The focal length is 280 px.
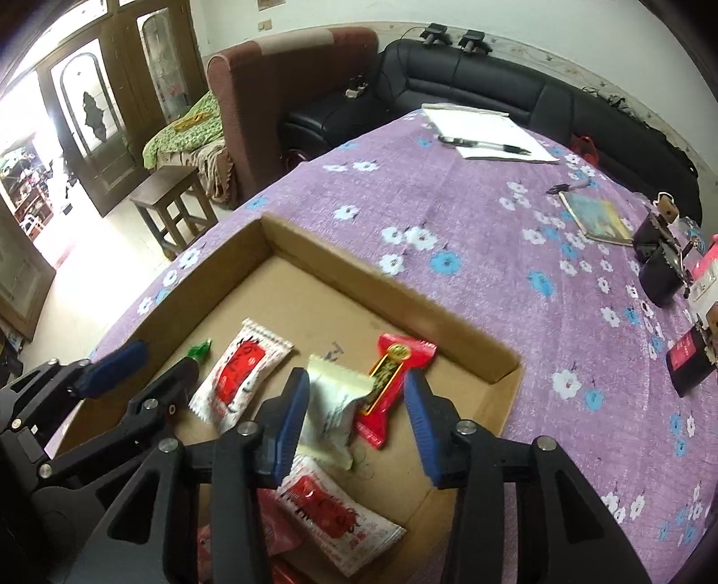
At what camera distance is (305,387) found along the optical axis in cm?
10.8

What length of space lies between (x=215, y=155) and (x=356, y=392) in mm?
1455

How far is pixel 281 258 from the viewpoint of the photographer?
21.3cm

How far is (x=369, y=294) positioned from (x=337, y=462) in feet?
0.331

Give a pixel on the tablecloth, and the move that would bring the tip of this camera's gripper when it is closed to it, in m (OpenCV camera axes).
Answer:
(494,216), offset (0.135, -0.122, 0.111)

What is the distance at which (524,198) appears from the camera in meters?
0.262

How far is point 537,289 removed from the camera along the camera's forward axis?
19.2 cm

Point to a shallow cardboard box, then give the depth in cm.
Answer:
(382, 279), 15.6 cm

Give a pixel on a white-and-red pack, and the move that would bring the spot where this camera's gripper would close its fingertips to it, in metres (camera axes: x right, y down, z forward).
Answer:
[242, 369], offset (-0.069, 0.003, 0.021)

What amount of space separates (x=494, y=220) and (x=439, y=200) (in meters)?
0.057

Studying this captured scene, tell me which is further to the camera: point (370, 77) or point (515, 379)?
point (370, 77)

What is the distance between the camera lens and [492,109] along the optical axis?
2.942ft

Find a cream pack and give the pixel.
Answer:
[332,404]

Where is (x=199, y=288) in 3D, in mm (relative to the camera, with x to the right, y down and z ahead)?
(-113, -10, 175)

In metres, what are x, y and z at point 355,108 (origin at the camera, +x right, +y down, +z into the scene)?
(-0.009, -0.891, 1.047)

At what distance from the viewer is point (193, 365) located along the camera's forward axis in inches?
5.09

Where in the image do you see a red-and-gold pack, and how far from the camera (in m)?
[395,373], 0.144 m

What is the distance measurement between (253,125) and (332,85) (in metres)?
0.468

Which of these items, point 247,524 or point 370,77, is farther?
point 370,77

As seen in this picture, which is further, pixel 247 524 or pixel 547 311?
pixel 547 311

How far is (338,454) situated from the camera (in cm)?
12.6

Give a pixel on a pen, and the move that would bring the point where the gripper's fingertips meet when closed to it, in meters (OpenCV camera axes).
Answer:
(484, 144), offset (0.182, -0.264, 0.192)

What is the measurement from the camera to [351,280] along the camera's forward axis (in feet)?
0.572
